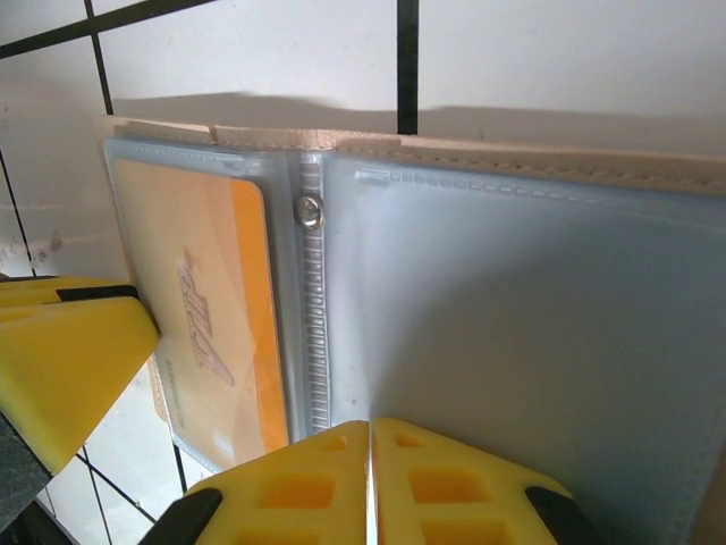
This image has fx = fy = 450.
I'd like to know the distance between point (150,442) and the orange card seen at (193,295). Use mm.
About 107 millimeters.

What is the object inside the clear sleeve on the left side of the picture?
It is an orange and tan plastic card.

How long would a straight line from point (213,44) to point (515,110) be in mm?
Around 68 millimeters, point to point.

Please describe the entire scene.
An open holder with a tan edge and clear plastic sleeves rests on white tiles separated by dark lines. A card is tucked into the left sleeve, while the right sleeve appears to have no card in it, and a metal fastener is visible on the strip between them. Yellow gripper fingers with black parts extend into view from the bottom and the left.

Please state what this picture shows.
The picture shows an open card holder with clear plastic sleeves lying on a white tiled surface, with yellow gripper fingers in the foreground.

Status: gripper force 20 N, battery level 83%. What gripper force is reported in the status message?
The reported gripper force is 20 N.

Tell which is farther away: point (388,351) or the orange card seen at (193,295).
The orange card seen at (193,295) is the farther one.

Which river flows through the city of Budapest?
The Danube

